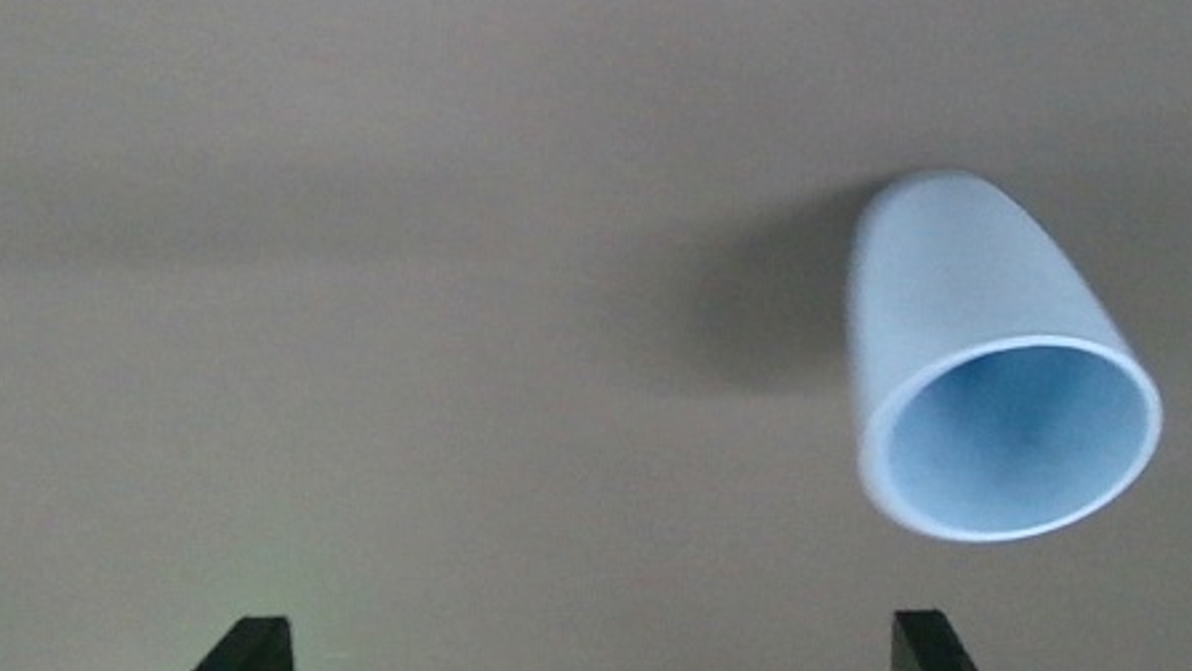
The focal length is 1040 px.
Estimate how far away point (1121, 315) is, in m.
0.39
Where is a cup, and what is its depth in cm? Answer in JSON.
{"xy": [953, 339], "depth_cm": 26.1}
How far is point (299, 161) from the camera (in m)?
0.35
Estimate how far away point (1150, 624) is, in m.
0.49
